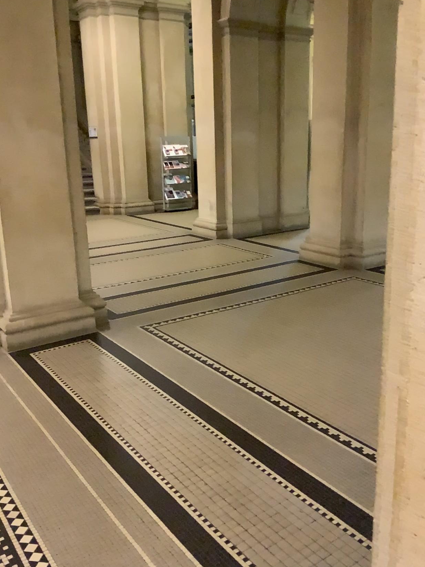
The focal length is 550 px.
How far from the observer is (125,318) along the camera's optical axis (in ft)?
16.0

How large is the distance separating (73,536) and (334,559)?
1047 millimetres

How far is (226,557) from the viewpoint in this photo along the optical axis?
7.06ft

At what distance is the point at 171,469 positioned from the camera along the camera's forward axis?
2.72 meters

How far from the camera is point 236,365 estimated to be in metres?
3.91

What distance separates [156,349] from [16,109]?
6.78 feet

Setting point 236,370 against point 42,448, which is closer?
point 42,448

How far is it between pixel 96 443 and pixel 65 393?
68cm

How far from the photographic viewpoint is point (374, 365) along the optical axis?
12.6 feet

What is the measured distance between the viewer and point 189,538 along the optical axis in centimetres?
225

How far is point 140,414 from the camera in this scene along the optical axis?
326 cm

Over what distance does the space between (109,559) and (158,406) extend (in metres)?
1.23

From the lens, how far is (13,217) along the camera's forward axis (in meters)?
4.24

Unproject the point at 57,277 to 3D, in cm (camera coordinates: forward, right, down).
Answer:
(453, -126, -5)

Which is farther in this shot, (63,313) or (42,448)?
(63,313)

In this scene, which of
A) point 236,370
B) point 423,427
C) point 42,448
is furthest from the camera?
point 236,370

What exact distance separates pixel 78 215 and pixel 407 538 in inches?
157

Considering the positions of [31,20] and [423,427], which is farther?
[31,20]

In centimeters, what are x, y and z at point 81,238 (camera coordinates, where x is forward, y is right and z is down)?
(473, -112, -39)

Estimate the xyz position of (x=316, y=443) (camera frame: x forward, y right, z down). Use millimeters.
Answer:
(2897, 546, 834)

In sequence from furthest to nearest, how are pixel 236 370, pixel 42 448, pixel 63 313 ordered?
pixel 63 313, pixel 236 370, pixel 42 448

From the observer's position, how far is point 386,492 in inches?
46.8

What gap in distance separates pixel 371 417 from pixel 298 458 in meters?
0.62
